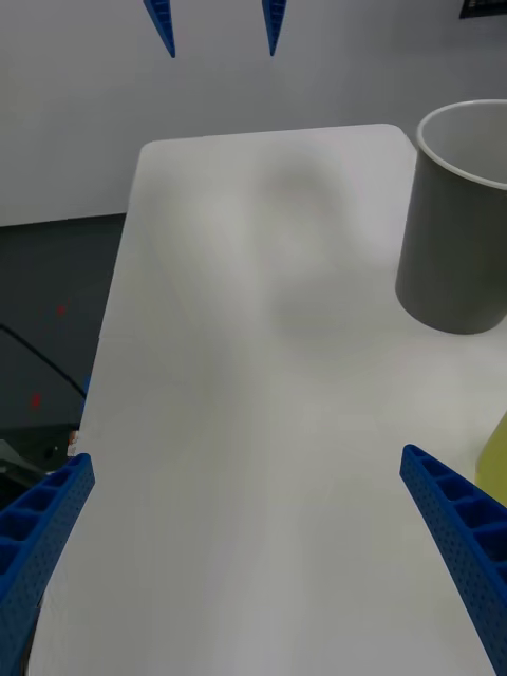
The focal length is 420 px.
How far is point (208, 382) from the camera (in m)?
0.528
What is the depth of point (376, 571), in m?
0.388
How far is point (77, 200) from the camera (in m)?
1.900
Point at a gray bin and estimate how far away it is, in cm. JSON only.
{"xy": [455, 242], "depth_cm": 45.1}
